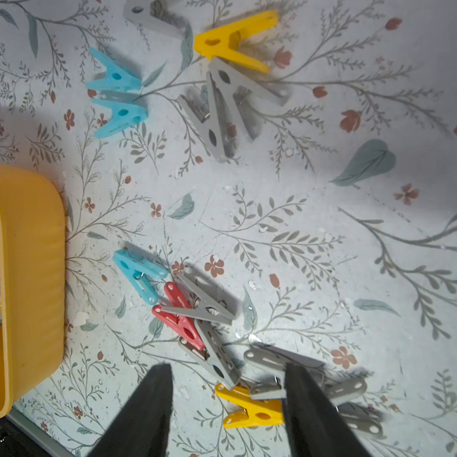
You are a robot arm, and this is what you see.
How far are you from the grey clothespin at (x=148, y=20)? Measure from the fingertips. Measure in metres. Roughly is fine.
0.22 metres from the fingertips.
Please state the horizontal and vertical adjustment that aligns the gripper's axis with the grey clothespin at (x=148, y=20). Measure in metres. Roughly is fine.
The alignment correction needed for the grey clothespin at (x=148, y=20) in the gripper's own frame is 0.06 metres to the left and 0.13 metres up.
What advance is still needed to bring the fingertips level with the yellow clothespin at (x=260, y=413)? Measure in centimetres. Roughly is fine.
The yellow clothespin at (x=260, y=413) is 6 centimetres ahead.
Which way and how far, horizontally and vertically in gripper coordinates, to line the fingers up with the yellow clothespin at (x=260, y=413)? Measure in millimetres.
Shift 25 millimetres to the right and 119 millimetres down.
